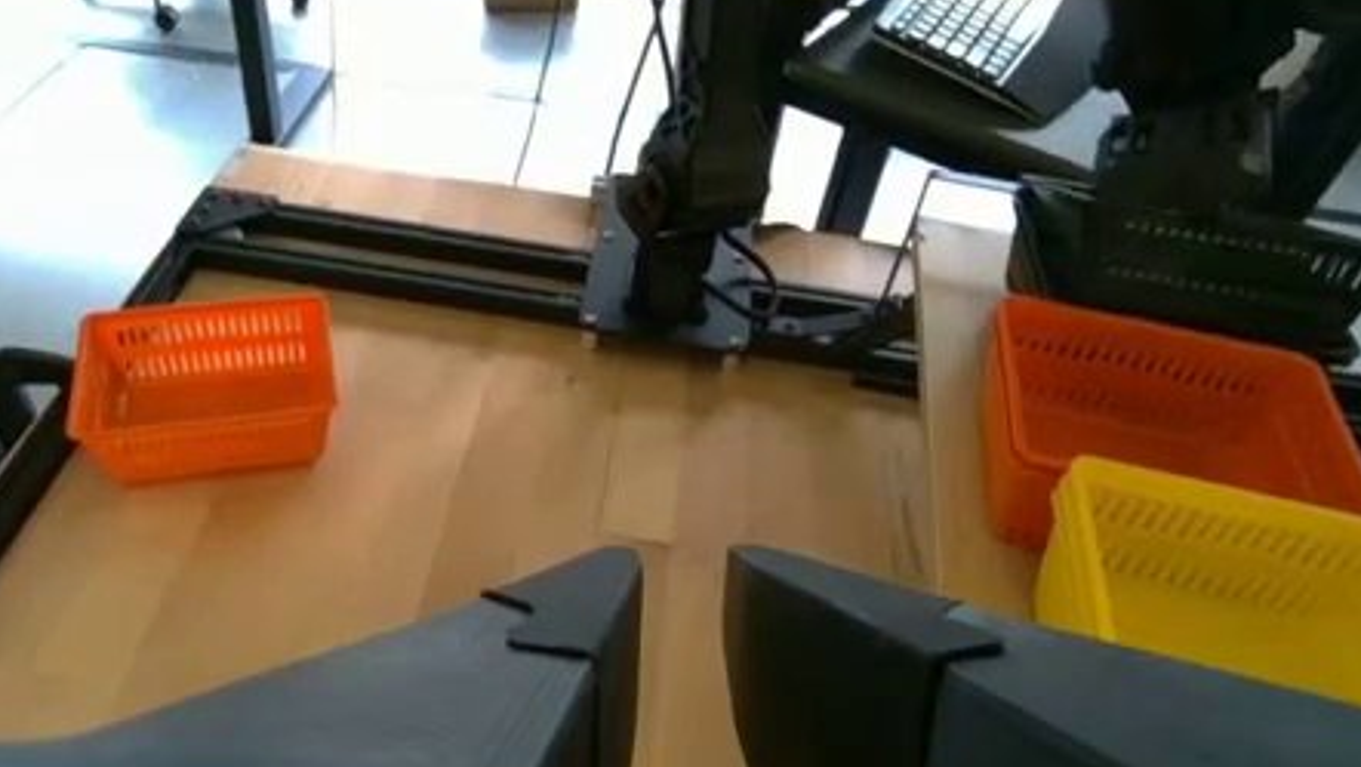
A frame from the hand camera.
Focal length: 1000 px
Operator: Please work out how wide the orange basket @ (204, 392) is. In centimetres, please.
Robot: 16.0 centimetres
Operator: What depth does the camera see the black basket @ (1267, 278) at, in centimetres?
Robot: 51.1 centimetres
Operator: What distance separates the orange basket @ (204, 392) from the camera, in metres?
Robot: 0.693 metres
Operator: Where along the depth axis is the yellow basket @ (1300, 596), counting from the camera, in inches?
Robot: 16.5 inches
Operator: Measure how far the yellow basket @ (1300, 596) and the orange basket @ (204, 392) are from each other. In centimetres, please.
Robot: 63.9 centimetres
